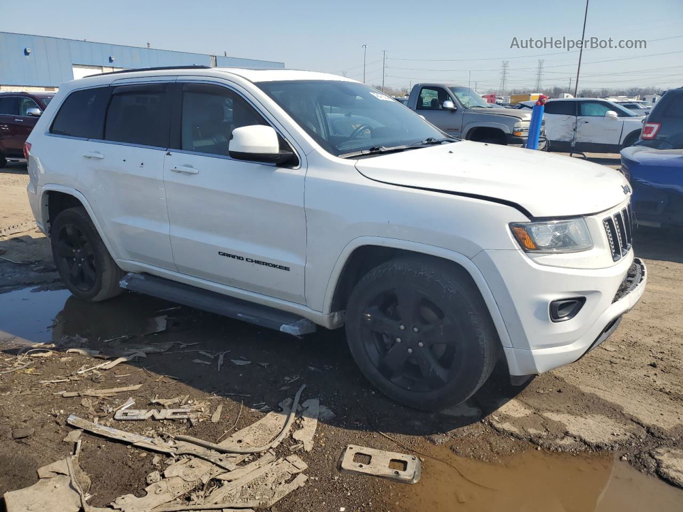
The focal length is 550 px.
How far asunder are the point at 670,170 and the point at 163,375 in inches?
224

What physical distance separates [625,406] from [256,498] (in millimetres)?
2230

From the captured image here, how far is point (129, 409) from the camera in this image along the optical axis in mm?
3371

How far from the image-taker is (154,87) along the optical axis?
427cm

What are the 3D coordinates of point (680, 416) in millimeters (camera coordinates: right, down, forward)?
(1955, 924, 3178)

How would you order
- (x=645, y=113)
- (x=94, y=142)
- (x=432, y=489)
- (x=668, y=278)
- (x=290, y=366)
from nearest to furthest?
(x=432, y=489), (x=290, y=366), (x=94, y=142), (x=668, y=278), (x=645, y=113)

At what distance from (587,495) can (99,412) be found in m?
2.76

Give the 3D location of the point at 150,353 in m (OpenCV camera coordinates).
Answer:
(-1.43, 0.73, 4.13)

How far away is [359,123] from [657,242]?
491 centimetres

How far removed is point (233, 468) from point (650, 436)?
2.25 m

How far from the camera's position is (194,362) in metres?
3.96

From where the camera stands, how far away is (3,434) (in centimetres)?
312

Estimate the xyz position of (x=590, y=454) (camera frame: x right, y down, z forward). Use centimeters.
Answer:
(131, 105, 290)

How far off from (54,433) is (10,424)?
12.3 inches

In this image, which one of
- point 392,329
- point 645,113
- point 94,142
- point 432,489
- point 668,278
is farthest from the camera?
point 645,113

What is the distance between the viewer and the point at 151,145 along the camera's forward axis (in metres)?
4.18

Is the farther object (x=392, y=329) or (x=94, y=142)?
(x=94, y=142)

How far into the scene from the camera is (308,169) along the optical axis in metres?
3.37

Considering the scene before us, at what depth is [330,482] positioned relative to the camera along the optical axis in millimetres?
2713

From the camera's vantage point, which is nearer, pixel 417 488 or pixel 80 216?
pixel 417 488

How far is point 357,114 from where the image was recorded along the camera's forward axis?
4047 millimetres

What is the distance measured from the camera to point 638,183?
6324 millimetres

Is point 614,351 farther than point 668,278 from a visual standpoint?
No
